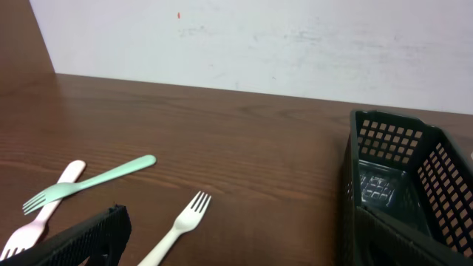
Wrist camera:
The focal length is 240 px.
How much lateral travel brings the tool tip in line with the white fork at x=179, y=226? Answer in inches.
left 2.6
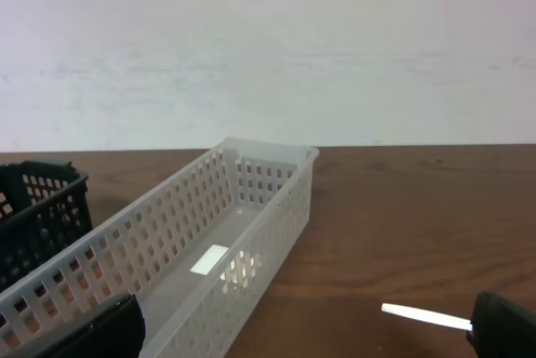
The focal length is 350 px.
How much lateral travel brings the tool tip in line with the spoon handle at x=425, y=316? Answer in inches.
right 4.2
